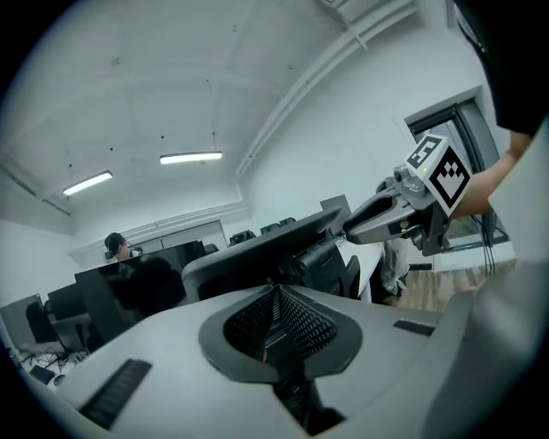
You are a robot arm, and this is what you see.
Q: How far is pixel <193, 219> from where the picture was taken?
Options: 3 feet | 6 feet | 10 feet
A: 10 feet
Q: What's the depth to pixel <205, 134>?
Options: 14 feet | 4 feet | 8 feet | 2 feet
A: 8 feet
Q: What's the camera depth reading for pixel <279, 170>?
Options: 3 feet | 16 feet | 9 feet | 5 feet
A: 9 feet
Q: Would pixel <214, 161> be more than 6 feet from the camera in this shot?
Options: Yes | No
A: Yes
